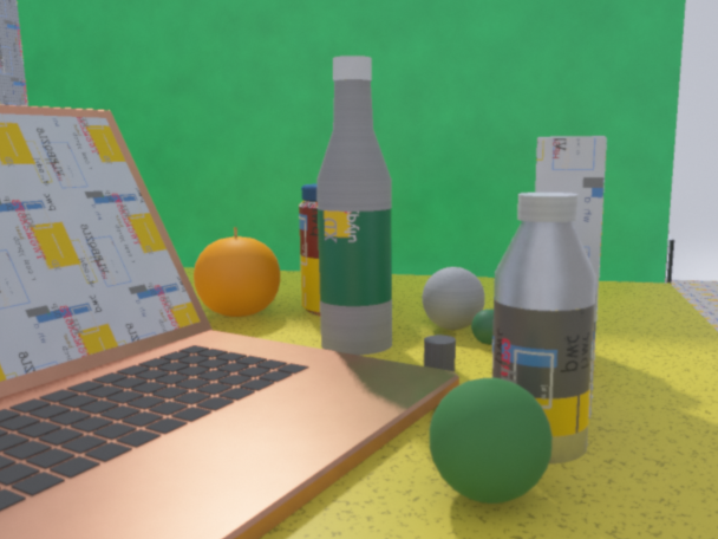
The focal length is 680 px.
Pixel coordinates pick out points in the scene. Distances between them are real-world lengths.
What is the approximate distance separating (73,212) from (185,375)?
167mm

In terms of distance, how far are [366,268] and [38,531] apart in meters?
0.308

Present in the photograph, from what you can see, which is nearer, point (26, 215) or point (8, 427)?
point (8, 427)

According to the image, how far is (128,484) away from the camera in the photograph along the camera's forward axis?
311 mm

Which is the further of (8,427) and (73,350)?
(73,350)

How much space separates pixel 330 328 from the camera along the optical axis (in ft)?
1.789

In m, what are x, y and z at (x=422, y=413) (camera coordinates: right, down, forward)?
(0.038, 0.087, 0.407)

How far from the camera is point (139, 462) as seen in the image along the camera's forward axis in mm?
332

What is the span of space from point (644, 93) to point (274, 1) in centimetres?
52.1

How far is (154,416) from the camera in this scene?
38.7 centimetres

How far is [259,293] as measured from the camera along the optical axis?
2.119 ft

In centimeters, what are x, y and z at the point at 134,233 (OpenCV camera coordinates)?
(-18.5, -2.9, 56.2)

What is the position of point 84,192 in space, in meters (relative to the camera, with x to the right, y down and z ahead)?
(-0.217, -0.061, 0.543)

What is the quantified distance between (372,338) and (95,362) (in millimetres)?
207

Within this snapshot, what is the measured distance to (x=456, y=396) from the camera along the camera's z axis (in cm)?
30.3

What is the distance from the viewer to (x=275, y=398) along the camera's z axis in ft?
1.359

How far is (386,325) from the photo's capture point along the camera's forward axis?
550mm

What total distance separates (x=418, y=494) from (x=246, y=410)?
12.5 cm

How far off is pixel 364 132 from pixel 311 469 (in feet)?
0.945

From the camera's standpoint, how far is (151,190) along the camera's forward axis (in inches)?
42.09
